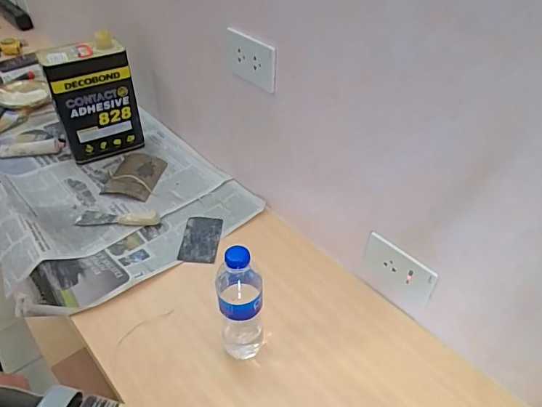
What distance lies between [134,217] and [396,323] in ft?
1.697

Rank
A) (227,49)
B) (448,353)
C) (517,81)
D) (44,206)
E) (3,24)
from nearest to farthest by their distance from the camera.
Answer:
(517,81) < (448,353) < (227,49) < (44,206) < (3,24)

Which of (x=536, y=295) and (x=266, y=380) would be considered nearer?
(x=536, y=295)

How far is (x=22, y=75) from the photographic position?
122.8 centimetres

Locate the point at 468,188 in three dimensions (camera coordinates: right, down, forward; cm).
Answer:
(24.0, -1.8, 51.0)

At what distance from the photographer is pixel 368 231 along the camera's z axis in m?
0.673

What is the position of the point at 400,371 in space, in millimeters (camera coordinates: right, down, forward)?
(192, 248, 623)

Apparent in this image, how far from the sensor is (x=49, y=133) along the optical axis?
40.72 inches

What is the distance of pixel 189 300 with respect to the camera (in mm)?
697

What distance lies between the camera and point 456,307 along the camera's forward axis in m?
0.608

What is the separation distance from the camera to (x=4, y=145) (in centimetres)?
98.5

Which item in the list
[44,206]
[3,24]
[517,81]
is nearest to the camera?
[517,81]

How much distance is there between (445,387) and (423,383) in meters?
0.029

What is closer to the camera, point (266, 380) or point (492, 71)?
point (492, 71)

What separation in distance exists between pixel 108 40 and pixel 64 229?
395 millimetres

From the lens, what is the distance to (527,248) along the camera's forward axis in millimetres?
497

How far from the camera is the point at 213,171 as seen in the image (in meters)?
0.948

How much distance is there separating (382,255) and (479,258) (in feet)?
0.505

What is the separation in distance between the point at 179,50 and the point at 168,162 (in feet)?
0.826

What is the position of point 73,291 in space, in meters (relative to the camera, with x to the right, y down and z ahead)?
(-0.324, 0.143, 0.689)

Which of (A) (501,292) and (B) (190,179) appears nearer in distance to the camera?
(A) (501,292)

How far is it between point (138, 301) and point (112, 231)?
18.1 centimetres

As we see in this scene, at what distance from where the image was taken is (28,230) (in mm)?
739
